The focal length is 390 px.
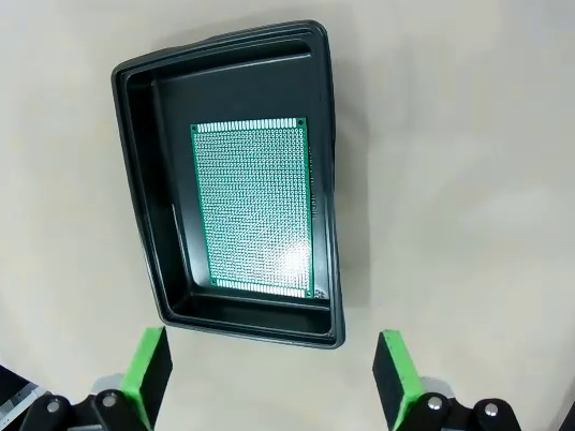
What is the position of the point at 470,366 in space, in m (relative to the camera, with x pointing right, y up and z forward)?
(0.132, -0.106, 0.238)

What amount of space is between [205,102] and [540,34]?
20.9 cm

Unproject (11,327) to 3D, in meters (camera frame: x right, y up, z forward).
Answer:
(-0.406, -0.163, 0.444)

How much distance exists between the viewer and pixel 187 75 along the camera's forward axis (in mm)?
234

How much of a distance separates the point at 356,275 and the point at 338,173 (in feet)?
0.22

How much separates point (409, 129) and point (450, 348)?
0.15 meters

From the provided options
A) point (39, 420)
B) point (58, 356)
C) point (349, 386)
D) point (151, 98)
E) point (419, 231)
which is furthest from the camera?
point (58, 356)

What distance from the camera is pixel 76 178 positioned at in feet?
0.98

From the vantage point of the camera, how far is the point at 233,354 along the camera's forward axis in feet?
0.99

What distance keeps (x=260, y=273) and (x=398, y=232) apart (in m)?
0.10

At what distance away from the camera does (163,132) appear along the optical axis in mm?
252

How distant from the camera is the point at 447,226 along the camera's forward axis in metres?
0.21

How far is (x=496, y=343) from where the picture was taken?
0.23 metres

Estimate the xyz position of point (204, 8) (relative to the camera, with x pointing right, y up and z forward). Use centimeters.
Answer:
(-5.2, 13.4, 21.8)

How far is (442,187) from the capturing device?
0.21 meters

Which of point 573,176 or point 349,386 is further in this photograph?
point 349,386

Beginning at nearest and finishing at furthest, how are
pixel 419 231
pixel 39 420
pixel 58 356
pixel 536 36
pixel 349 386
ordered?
pixel 39 420, pixel 536 36, pixel 419 231, pixel 349 386, pixel 58 356

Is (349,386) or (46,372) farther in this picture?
(46,372)

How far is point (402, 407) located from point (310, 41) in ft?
0.55

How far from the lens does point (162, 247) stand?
0.26 meters

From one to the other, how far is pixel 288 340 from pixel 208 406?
16.7cm

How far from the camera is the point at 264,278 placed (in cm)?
26.8
